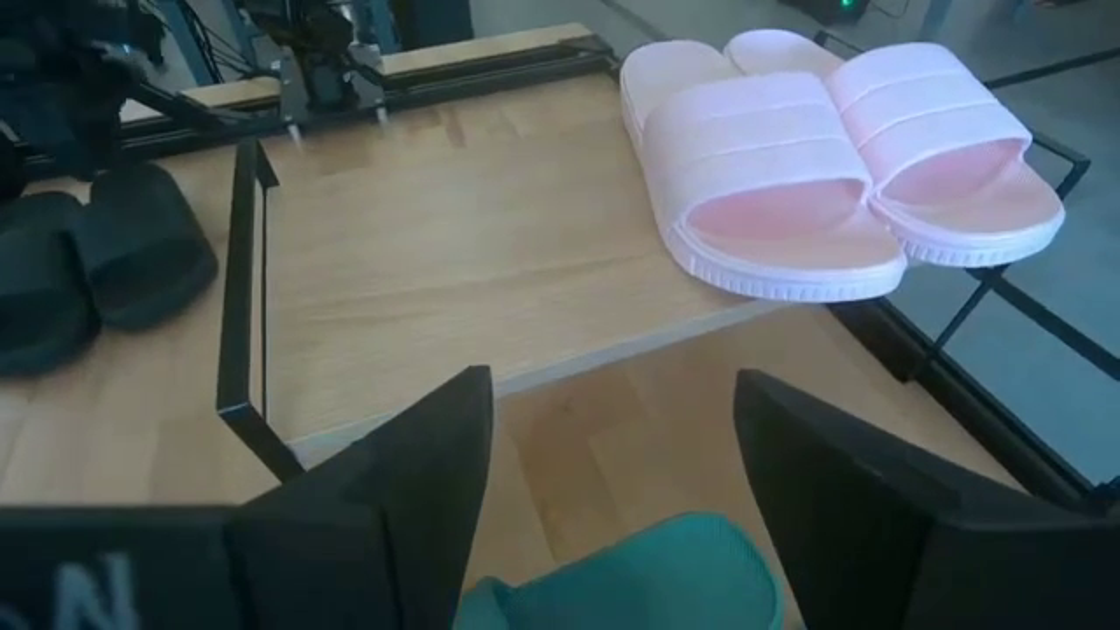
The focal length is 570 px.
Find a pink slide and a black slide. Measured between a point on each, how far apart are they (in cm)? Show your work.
Pink slide: pixel (753, 165), depth ≈ 26.6 cm
Black slide: pixel (146, 252), depth ≈ 47.8 cm
Offset across the image ≈ 44.2 cm
Depth offset = 47.8 − 26.6 = 21.2 cm
Distance = √(offset across the image² + depth offset²) = √(44.2² + 21.2²) = 49.0 cm
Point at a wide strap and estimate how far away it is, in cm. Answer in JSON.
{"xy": [923, 112], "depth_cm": 28.2}
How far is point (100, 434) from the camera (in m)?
0.399
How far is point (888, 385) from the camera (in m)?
0.413
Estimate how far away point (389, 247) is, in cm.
30.9
